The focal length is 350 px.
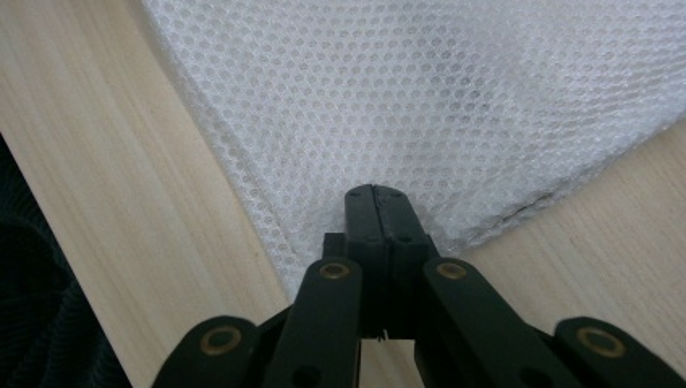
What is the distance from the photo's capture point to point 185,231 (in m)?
0.123

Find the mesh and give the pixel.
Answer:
(421, 97)

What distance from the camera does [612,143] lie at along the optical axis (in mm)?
104

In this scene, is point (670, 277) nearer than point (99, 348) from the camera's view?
Yes

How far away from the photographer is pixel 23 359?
15.1cm

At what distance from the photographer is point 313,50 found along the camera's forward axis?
0.121 m

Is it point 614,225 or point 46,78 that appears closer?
point 614,225

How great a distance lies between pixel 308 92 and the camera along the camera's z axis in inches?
4.71

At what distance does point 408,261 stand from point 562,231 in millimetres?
68

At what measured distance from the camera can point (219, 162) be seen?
12.4 cm

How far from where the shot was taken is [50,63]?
0.135 meters

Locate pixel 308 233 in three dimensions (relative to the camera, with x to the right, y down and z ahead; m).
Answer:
(-0.010, 0.011, 0.101)

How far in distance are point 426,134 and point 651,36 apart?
0.075 m

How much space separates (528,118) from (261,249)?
98 millimetres

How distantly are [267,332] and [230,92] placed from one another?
0.087m

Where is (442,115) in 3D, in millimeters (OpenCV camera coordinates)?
(33, -25, 115)

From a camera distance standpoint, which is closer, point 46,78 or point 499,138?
point 499,138

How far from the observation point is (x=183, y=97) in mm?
127
